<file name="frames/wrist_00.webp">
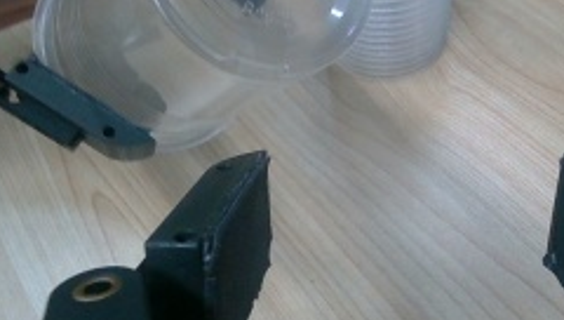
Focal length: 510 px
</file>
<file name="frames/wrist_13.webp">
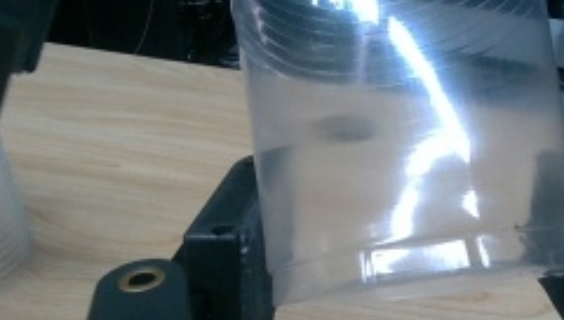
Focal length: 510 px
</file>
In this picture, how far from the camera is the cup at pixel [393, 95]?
73 millimeters
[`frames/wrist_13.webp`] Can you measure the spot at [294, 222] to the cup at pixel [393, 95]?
24 millimeters
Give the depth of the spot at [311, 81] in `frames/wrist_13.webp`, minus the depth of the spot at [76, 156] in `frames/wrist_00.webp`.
-204 millimeters
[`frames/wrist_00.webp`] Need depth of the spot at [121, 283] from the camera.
73 millimeters
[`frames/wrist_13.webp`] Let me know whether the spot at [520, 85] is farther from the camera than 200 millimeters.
no
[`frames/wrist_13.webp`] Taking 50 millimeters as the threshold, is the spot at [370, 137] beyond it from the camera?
yes
